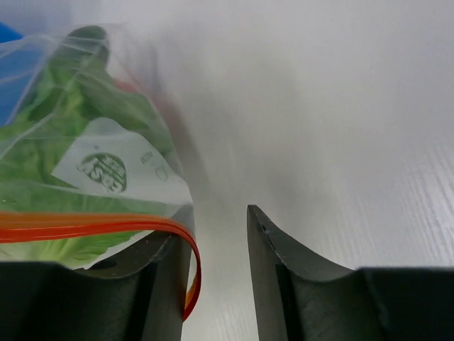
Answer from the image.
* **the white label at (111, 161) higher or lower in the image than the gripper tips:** higher
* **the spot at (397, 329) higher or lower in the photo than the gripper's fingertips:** lower
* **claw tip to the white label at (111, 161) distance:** 8 centimeters
